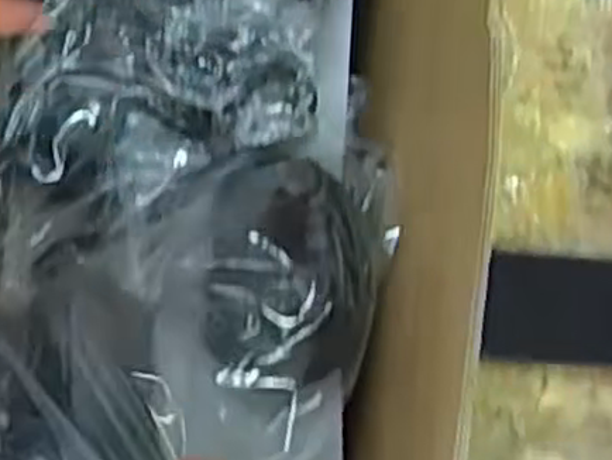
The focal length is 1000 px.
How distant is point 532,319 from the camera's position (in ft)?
2.345

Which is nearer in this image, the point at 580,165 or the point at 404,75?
the point at 580,165

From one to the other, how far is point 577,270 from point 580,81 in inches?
5.63

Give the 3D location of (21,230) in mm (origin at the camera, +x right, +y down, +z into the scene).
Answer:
(-202, 0, 693)

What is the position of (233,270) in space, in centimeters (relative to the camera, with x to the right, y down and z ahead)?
(-5.1, 2.8, 69.2)

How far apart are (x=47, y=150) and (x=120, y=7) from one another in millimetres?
128

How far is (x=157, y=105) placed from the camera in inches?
28.73

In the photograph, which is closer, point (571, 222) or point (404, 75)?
point (571, 222)

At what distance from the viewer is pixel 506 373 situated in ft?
2.416

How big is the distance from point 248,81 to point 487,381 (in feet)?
0.922

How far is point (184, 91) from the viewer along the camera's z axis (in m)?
0.711

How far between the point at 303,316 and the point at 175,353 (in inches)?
4.16

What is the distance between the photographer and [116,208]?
2.299 ft

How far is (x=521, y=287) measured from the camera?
2.355ft

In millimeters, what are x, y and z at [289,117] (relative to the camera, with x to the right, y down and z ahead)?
(-12, -84, 745)

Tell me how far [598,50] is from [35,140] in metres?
0.420

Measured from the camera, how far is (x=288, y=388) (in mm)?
711

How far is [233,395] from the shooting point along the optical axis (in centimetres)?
71.8

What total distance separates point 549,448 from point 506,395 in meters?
0.045

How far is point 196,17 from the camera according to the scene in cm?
70.2
